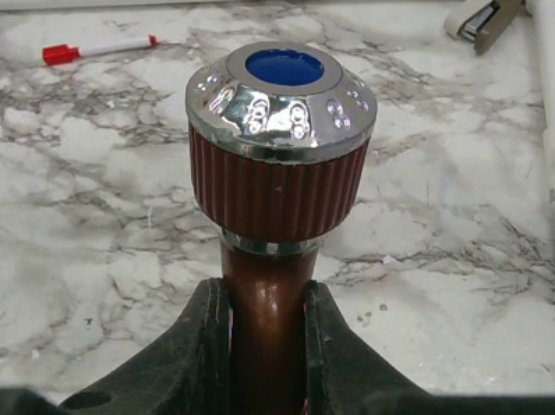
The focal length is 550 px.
The spot at pixel column 198, row 236 — depth?
It's 43.8 cm away.
Depth estimate for the spot at pixel column 536, row 36, please.
Roughly 45.9 cm.
Say the depth of the spot at pixel column 333, row 337.
Its depth is about 10.2 cm.
